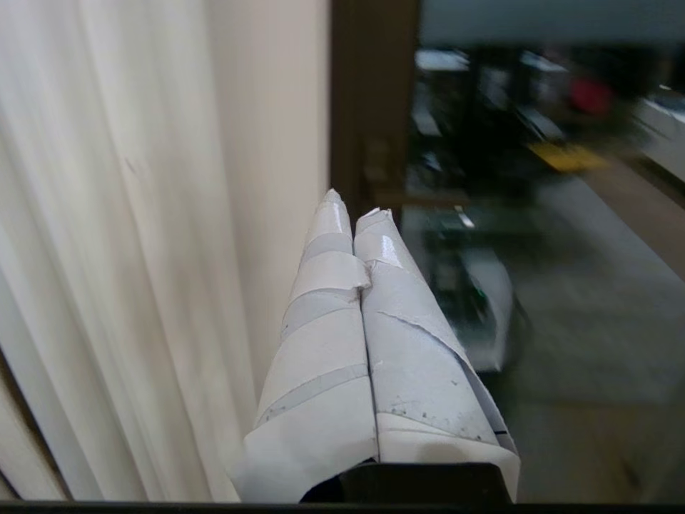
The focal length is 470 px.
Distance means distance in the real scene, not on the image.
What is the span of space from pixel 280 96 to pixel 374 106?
14.0cm

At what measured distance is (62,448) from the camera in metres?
0.560

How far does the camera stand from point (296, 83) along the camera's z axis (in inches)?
19.19

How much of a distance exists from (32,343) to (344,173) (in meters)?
0.418

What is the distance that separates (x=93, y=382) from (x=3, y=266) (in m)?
0.178

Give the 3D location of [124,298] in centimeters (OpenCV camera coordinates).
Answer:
(-23.4, 4.6, 47.9)

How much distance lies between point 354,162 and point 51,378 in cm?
44.5

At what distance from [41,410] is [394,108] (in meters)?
0.562

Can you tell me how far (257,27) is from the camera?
46.0 centimetres

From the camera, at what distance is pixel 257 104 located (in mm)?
498

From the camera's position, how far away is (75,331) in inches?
18.81

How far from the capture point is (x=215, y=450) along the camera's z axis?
605mm

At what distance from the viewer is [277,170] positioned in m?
0.535

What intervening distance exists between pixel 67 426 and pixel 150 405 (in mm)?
112

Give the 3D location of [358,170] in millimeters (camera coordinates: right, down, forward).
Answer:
(21, -112, 616)

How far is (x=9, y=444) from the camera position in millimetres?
536

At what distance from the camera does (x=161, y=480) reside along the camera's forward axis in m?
0.602

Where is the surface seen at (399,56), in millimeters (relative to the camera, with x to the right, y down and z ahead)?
(67, -235, 552)
